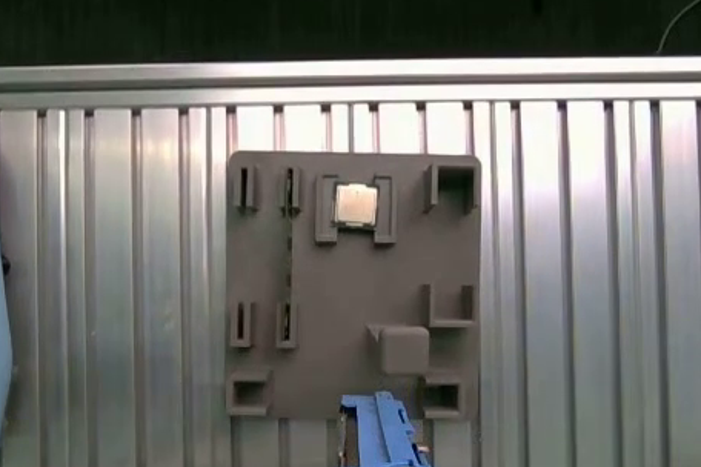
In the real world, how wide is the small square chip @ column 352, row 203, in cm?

Somewhere near 3.4 centimeters.

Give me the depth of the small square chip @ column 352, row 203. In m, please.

Close to 0.485 meters.

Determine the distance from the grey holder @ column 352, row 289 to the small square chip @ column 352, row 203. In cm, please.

Close to 6.9 centimeters.

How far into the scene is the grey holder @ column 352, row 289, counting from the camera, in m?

Maybe 0.495 meters.

